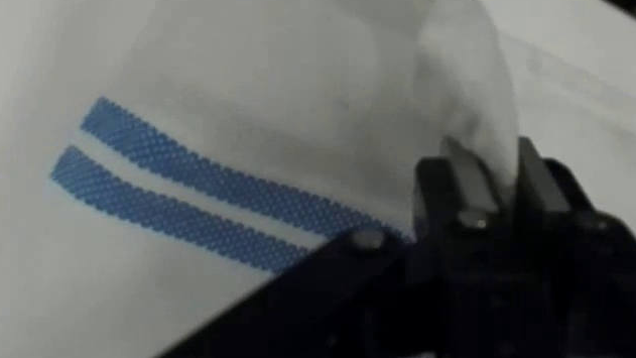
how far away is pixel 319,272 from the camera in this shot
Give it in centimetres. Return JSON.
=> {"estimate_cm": 11.4}
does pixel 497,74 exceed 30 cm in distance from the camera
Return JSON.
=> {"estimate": false}
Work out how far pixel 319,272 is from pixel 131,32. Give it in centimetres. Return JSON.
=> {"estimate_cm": 15.7}
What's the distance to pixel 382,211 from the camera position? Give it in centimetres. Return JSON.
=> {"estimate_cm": 17.9}
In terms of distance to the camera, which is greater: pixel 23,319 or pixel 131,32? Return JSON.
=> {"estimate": "pixel 131,32"}
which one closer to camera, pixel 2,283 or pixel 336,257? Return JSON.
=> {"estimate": "pixel 336,257"}
